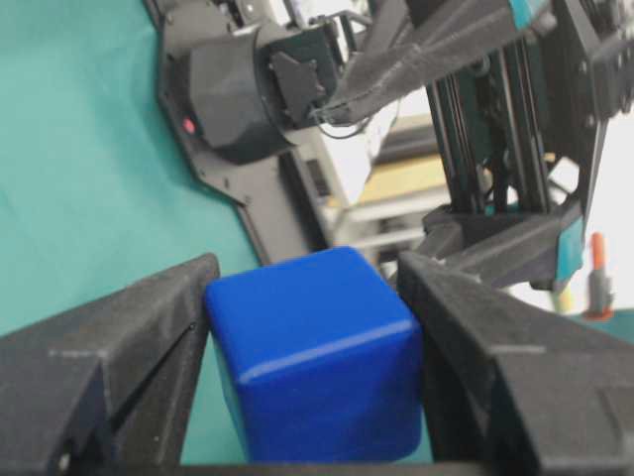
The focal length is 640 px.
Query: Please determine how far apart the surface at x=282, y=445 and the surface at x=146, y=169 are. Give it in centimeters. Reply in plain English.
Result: The 3D distance between the surface at x=282, y=445 and the surface at x=146, y=169 comes to 41.5cm.
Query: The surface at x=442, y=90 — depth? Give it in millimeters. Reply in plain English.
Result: The surface at x=442, y=90 appears at a camera distance of 295mm.
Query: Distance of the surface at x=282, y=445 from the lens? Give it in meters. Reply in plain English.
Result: In camera coordinates, the surface at x=282, y=445 has a depth of 0.123m.
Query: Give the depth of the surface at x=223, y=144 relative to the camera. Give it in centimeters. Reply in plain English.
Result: The range from the camera to the surface at x=223, y=144 is 55.0cm.
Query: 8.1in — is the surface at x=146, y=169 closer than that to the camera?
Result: No
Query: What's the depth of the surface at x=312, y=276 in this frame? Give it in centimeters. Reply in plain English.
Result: Seen from the camera, the surface at x=312, y=276 lies at a depth of 13.9cm.
